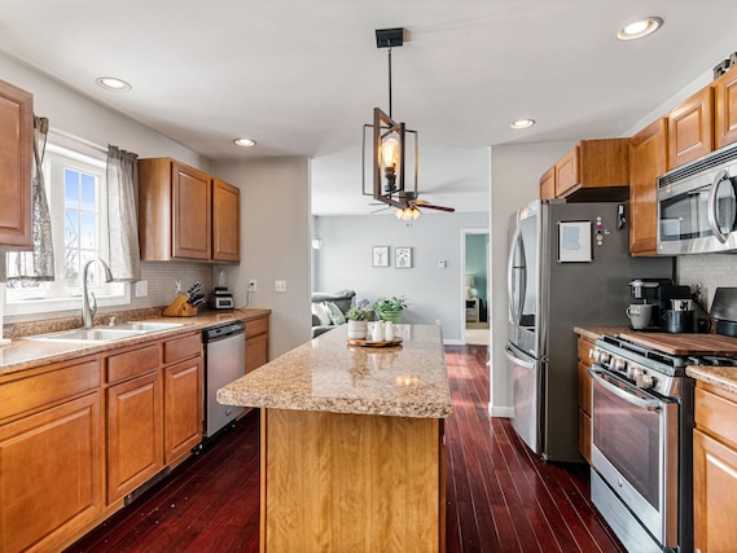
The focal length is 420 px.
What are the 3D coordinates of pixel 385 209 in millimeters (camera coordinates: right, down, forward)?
(262, -1089, 6818)

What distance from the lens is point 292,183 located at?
403cm

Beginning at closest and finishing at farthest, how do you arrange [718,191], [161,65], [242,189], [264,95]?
[718,191] → [161,65] → [264,95] → [242,189]

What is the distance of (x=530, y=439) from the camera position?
117 inches

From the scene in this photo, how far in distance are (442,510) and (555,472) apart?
1703 millimetres

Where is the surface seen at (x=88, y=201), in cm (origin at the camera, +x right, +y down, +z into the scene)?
(-191, -51, 279)

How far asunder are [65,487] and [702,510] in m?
2.56

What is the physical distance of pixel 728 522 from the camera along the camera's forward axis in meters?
1.47

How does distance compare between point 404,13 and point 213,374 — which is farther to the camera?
point 213,374

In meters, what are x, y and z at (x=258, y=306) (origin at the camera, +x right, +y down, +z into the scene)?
(-1.08, 0.29, 4.06)

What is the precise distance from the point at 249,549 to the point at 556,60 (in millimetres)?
2863

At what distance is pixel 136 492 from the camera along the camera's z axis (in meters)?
2.30

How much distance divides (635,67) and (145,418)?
3324 millimetres

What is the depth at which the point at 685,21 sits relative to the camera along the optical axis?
1944 millimetres

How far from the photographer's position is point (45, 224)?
7.16 feet

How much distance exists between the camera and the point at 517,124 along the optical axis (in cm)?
322

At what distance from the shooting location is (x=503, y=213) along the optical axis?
371 cm

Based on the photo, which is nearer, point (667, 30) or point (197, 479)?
point (667, 30)

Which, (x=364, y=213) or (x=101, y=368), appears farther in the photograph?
(x=364, y=213)

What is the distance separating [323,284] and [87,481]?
6134mm

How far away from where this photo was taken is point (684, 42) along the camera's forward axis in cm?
212

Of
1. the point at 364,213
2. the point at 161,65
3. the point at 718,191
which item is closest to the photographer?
the point at 718,191

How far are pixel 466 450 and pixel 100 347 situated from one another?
242cm
